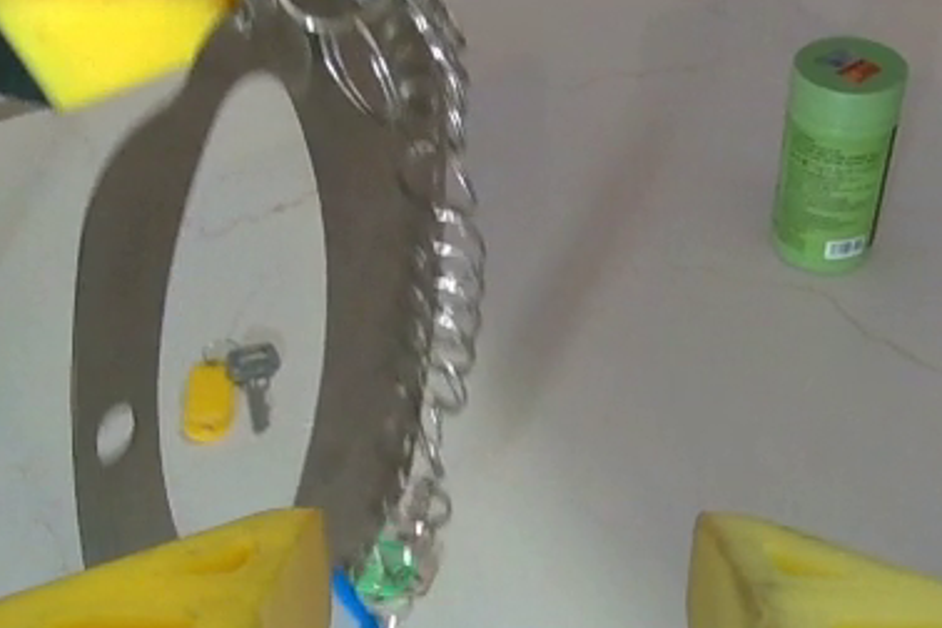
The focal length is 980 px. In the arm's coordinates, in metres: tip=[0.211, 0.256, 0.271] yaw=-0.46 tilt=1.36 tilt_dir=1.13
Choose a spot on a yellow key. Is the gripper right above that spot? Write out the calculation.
Yellow key: at (213, 394)
Where the gripper would land: below the image
Error right in the image ≈ -0.156 m
Error up in the image ≈ 0.245 m
Image right, in the arm's axes = (cos(yaw), sin(yaw)) = (cos(-0.46), sin(-0.46)) = (0.896, -0.444)
Image up, in the arm's axes = (-sin(yaw), cos(yaw)) = (0.444, 0.896)
Move = error right × image right + error up × image up = -0.156 × (0.896, -0.444) + 0.245 × (0.444, 0.896) = (-0.031, 0.289) m
Target = tip + move = (0.211, 0.256) + (-0.031, 0.289) = (0.180, 0.545) m
Distance to move = √((-0.031)² + 0.289²) = 0.291 m
Lined up (within 0.02 m)? 0.291 ≥ 0.02, so no
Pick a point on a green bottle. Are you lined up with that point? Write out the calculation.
Green bottle: at (848, 80)
Where the gripper would land: below the image
Error right in the image ≈ 0.135 m
Error up in the image ≈ 0.313 m
Image right, in the arm's axes = (cos(yaw), sin(yaw)) = (cos(-0.46), sin(-0.46)) = (0.896, -0.444)
Image up, in the arm's axes = (-sin(yaw), cos(yaw)) = (0.444, 0.896)
Move = error right × image right + error up × image up = 0.135 × (0.896, -0.444) + 0.313 × (0.444, 0.896) = (0.260, 0.221) m
Target = tip + move = (0.211, 0.256) + (0.260, 0.221) = (0.471, 0.477) m
Distance to move = √(0.260² + 0.221²) = 0.341 m
Lined up (within 0.02 m)? 0.341 ≥ 0.02, so no
